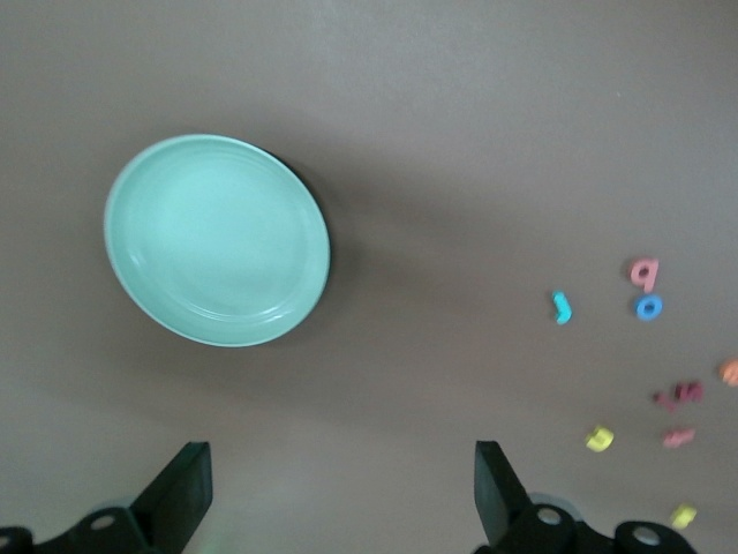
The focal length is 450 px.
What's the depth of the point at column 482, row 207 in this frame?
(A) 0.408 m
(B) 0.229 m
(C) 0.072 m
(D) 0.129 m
A
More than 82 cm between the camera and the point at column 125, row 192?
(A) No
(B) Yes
A
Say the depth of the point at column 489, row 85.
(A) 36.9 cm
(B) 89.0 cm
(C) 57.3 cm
A
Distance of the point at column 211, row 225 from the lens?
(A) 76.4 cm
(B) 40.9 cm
B
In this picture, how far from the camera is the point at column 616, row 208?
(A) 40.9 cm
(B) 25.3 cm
A
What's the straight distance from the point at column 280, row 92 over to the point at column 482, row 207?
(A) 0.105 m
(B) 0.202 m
B
